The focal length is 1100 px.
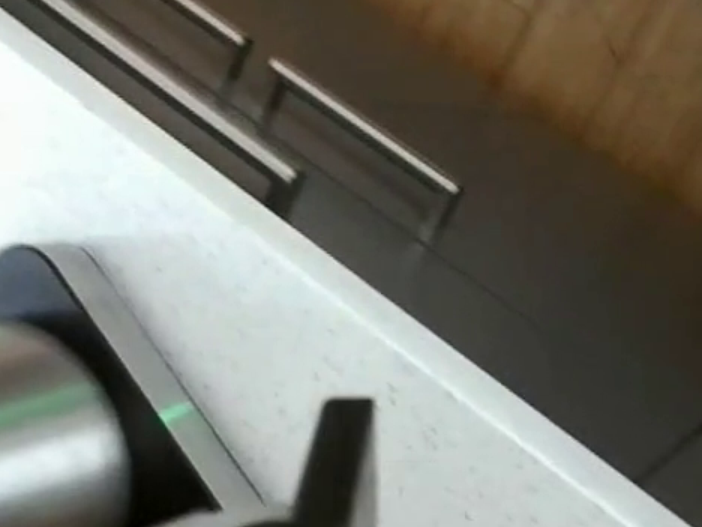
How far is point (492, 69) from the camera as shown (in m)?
1.40

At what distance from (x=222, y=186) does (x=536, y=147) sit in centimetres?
60.2

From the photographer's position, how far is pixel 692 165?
126.3cm

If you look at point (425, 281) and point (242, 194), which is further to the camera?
point (425, 281)

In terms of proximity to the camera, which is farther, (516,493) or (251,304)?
(251,304)

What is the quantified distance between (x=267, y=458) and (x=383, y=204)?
0.21 meters

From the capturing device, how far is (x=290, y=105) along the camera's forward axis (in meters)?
0.82

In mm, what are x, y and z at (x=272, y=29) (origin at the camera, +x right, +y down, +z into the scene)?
(-68, -207, 1004)

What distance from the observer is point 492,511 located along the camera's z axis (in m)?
0.49

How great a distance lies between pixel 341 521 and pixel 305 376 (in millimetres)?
421

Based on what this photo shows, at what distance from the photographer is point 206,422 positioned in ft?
1.91

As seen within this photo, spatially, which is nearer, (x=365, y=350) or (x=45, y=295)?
(x=365, y=350)

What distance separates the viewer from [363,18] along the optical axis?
1.34m

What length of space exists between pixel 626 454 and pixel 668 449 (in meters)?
0.04

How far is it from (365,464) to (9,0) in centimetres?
69.3

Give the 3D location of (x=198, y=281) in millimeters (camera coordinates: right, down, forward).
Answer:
(-77, 10, 577)

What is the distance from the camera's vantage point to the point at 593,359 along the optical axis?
0.63m

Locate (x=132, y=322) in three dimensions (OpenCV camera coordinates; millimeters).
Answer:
(-115, 32, 601)

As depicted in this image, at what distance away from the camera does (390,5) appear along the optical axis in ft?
4.85

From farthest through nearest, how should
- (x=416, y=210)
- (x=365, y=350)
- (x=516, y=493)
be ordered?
(x=416, y=210)
(x=365, y=350)
(x=516, y=493)

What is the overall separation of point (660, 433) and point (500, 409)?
0.13 metres

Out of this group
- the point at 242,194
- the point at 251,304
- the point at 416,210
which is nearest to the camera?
the point at 251,304

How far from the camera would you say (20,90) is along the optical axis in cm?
63.6
